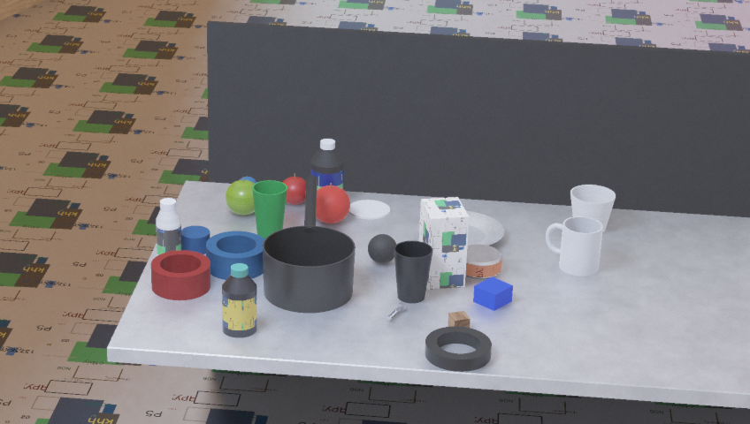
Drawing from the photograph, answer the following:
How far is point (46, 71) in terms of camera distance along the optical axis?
5833 millimetres

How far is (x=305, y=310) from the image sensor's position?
2.946m

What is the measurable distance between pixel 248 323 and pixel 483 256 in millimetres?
506

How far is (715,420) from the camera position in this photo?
12.712ft

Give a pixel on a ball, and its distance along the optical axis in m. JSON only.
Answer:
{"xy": [381, 248], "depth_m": 3.101}

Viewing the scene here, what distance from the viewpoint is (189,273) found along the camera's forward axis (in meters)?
2.970

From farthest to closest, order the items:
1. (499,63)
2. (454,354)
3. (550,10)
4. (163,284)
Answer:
1. (550,10)
2. (499,63)
3. (163,284)
4. (454,354)

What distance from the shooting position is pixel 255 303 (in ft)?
9.354

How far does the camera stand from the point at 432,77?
365.0 centimetres

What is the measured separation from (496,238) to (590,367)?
478 mm

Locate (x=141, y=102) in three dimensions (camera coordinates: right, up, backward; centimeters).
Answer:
(-80.4, 37.8, -560.0)

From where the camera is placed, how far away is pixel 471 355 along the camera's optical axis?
9.128 feet

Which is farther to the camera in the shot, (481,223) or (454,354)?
(481,223)

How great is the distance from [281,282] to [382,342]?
221mm

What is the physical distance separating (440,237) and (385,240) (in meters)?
0.146

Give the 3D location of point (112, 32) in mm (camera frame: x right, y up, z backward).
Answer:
(-1004, 689, -6243)

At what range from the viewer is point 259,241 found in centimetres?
309.7

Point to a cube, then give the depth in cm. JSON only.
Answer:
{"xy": [458, 319], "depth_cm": 288.4}

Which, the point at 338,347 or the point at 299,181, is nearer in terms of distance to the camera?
the point at 338,347
